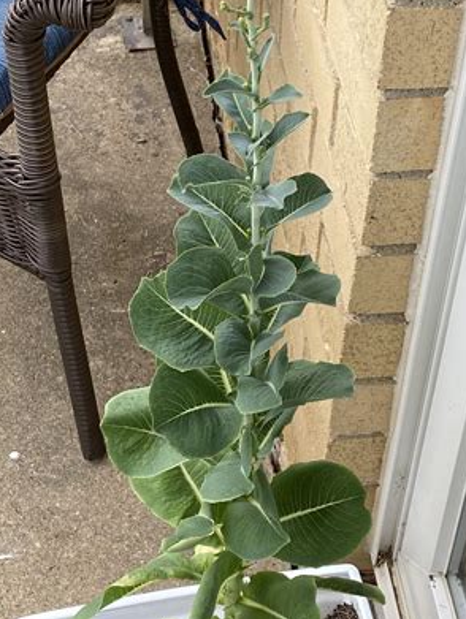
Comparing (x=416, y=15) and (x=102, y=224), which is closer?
(x=416, y=15)

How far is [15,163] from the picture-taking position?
1.57 metres

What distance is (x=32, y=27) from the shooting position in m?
1.45

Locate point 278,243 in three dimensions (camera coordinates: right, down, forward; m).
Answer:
(0.07, -0.10, 1.76)

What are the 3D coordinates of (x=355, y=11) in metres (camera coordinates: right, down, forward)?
(0.12, -0.30, 1.20)

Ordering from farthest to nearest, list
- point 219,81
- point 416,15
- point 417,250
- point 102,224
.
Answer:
point 102,224 > point 417,250 > point 416,15 > point 219,81

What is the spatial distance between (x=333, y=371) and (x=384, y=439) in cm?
52

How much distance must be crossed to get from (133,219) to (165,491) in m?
1.17

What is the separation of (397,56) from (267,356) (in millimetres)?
317

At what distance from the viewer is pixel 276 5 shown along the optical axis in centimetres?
165

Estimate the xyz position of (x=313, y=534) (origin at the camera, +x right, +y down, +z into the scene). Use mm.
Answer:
(72, 201, 1087)

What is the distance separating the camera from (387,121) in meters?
1.16

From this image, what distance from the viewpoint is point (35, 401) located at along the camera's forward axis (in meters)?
1.94

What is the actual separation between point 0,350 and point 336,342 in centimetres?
80

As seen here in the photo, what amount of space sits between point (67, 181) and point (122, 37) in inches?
19.8

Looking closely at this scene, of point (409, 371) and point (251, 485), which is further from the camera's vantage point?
point (409, 371)

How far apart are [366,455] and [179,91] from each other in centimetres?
91

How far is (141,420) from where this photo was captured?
3.51ft

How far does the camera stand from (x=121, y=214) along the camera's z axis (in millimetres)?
2246

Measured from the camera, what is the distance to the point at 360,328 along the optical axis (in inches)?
53.2

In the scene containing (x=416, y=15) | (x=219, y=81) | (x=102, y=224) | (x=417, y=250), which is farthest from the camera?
(x=102, y=224)

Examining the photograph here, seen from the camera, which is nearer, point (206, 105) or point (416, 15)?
point (416, 15)

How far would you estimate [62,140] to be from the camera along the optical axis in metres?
2.40
